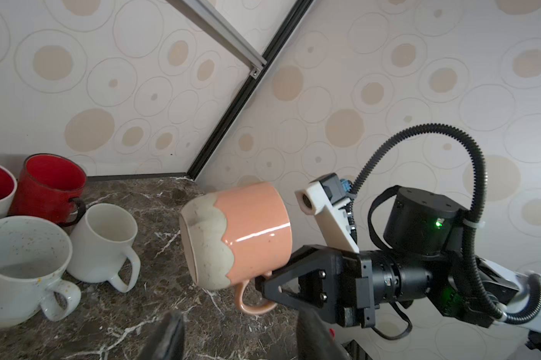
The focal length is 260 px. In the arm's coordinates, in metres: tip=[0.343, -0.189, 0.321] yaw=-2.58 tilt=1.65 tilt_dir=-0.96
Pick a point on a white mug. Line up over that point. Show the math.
White mug: pixel (21, 252)
Going straight down, the gripper lands: below the picture
Gap right in the picture ~ -0.163 m
Gap up in the picture ~ 0.218 m
Picture right, in the arm's axes = (cos(yaw), sin(yaw)) = (cos(-2.58), sin(-2.58)) = (-0.846, -0.533)
Picture up, in the arm's axes = (-sin(yaw), cos(yaw)) = (0.533, -0.846)
Move = gap right * picture right + gap up * picture up = -0.163 * (-0.846, -0.533) + 0.218 * (0.533, -0.846) = (0.254, -0.098) m
New position = tip + move = (0.343, -0.189) + (0.254, -0.098) = (0.597, -0.287) m
Distance to move = sqrt(0.254**2 + (-0.098)**2) = 0.272 m
Lined up to begin with (within 0.02 m)? 0.272 >= 0.02, so no
